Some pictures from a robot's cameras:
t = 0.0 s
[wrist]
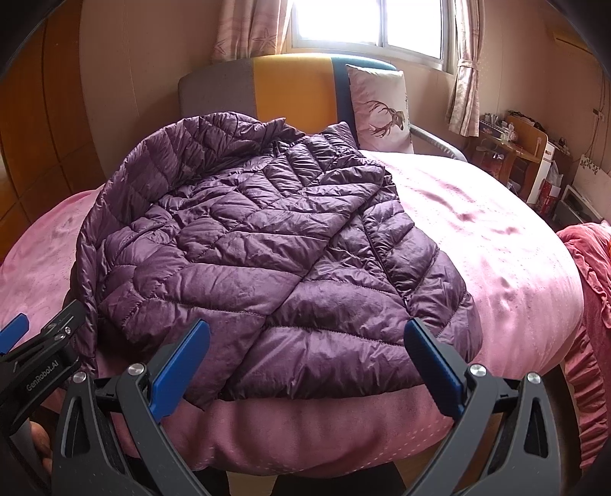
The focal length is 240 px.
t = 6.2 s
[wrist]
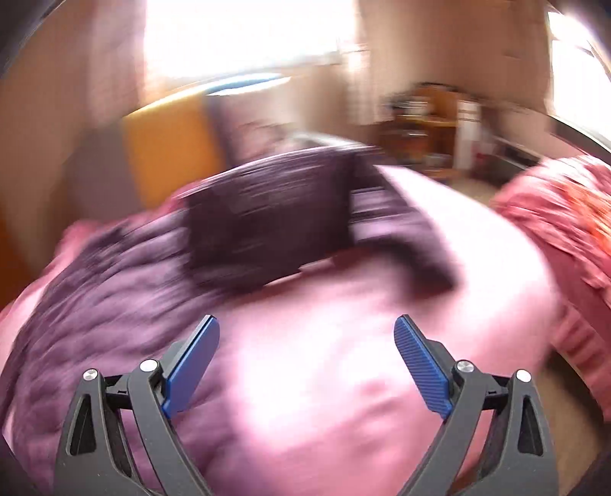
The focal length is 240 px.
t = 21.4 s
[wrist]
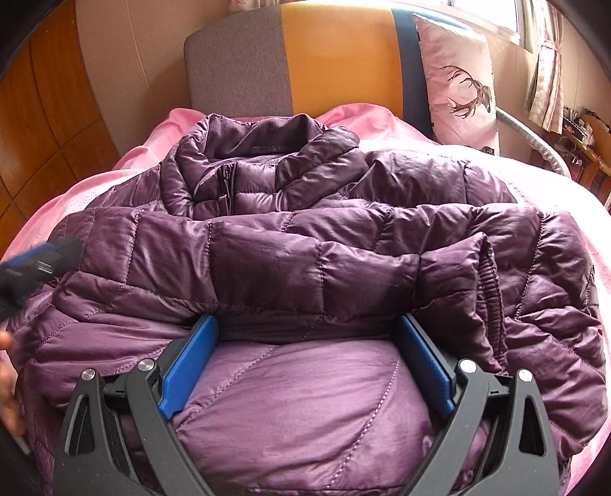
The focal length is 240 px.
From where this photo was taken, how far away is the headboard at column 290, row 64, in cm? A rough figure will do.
60

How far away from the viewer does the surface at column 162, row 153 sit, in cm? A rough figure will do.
54

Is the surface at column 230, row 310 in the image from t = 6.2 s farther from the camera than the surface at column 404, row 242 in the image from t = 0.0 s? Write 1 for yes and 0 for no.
0

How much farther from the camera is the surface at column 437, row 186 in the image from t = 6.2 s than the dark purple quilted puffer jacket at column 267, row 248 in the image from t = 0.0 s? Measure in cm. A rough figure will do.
19

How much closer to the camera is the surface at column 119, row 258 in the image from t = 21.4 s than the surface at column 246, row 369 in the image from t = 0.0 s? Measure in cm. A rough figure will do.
6

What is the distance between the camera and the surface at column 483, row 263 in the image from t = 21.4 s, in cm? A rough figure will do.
8

